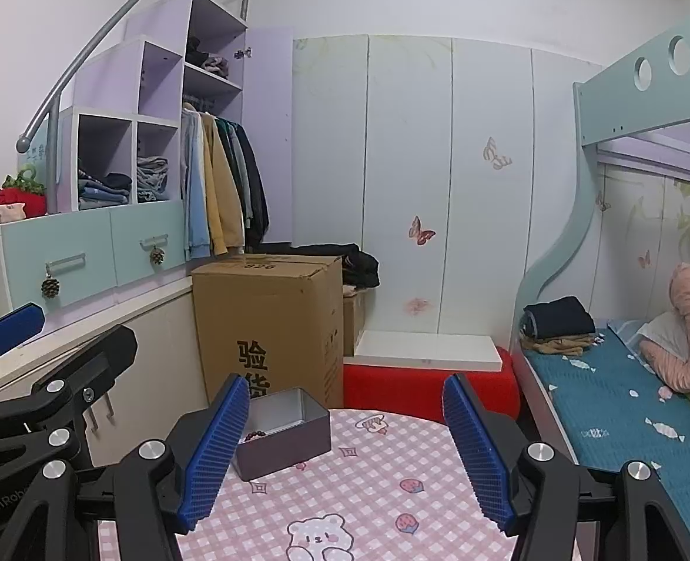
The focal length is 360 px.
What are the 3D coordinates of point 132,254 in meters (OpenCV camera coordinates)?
(-0.669, -0.083, 1.005)

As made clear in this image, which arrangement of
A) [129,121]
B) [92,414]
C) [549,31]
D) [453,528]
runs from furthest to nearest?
1. [549,31]
2. [129,121]
3. [92,414]
4. [453,528]

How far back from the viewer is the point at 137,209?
1.012m

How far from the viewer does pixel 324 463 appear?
1.546 ft

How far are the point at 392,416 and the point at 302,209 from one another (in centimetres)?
134.1

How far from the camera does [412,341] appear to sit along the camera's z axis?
1678 mm

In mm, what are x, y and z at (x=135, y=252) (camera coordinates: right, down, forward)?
(-666, -91, 1019)

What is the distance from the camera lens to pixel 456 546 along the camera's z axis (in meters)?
0.313

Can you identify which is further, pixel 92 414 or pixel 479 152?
pixel 479 152

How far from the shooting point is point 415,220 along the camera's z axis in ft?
5.491

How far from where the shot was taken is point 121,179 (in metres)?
0.955

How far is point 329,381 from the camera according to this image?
1220mm

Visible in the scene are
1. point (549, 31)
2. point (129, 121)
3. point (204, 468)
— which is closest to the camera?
point (204, 468)

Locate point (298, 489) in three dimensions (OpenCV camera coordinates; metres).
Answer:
(-0.062, 0.273, 0.417)

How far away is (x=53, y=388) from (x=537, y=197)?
1.803 metres

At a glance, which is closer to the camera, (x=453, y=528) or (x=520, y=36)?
(x=453, y=528)

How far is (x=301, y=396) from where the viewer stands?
0.557 metres

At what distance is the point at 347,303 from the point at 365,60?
45.86 inches

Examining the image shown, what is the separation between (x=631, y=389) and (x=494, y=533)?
1.150m

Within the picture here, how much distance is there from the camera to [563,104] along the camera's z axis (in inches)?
54.37

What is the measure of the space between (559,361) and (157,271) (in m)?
1.586

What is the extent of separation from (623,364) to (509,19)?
1.725m

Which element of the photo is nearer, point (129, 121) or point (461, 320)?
point (129, 121)
